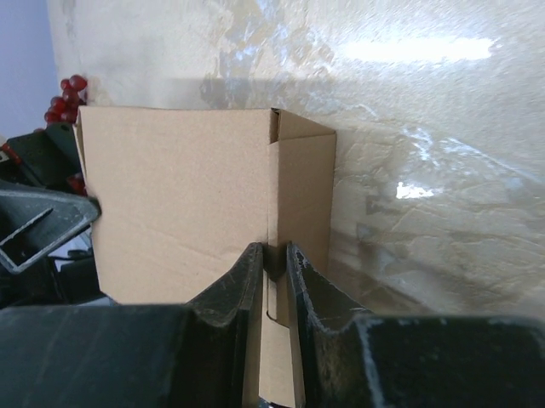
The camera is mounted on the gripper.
<question>I need to line up with the box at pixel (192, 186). How far sideways? A rough figure will do. Don't use digits.</question>
<answer>Left: four centimetres.</answer>
<question>how far ahead along the gripper direction is the box
A rough figure will do. Don't use digits.</question>
<answer>Four centimetres.</answer>
